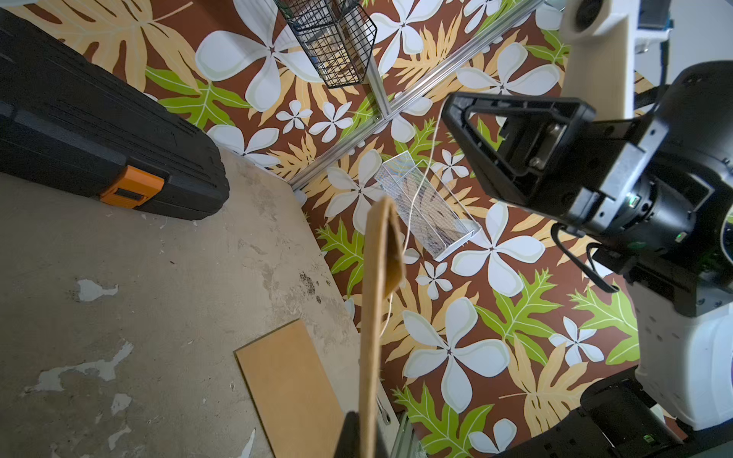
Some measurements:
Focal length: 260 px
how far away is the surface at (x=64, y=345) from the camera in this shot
The surface at (x=64, y=345) appears at a camera distance of 19.8 centimeters.
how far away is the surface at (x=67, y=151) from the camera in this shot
The surface at (x=67, y=151) appears at a camera distance of 22.1 centimeters.
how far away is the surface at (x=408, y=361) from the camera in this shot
The surface at (x=408, y=361) appears at a camera distance of 69.0 centimeters.
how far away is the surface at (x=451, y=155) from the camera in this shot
The surface at (x=451, y=155) appears at a camera distance of 74.1 centimeters.
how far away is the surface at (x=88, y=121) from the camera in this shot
The surface at (x=88, y=121) appears at a camera distance of 23.9 centimeters.
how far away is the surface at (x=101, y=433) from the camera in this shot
The surface at (x=101, y=433) appears at a camera distance of 19.1 centimeters.
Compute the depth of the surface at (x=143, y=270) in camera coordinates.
The z-distance from the camera to the surface at (x=143, y=270) is 27.9 centimeters.
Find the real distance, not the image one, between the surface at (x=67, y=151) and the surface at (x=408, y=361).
Taking depth into account, the surface at (x=67, y=151) and the surface at (x=408, y=361) are 72.1 centimeters apart.
